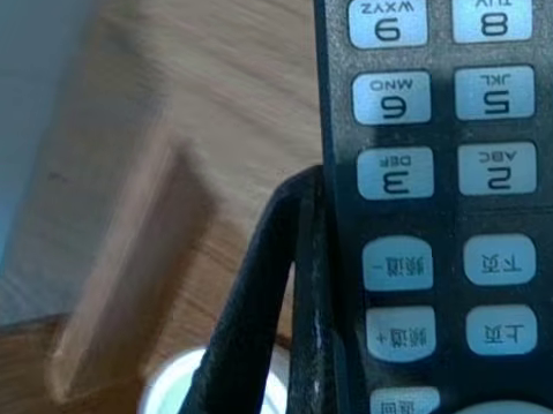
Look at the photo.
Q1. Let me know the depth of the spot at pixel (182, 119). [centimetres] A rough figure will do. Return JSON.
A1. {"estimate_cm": 27}

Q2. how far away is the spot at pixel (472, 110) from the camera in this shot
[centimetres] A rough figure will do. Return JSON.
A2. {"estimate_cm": 10}

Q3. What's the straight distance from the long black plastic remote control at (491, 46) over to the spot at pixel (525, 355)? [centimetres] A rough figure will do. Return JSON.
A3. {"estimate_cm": 4}

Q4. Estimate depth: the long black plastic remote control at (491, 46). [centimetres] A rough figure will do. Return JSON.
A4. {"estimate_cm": 10}

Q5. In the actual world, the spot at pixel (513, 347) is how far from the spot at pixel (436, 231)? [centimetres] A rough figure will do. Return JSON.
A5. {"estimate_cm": 2}

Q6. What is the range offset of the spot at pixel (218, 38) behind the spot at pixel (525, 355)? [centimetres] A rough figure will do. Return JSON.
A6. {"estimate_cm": 17}

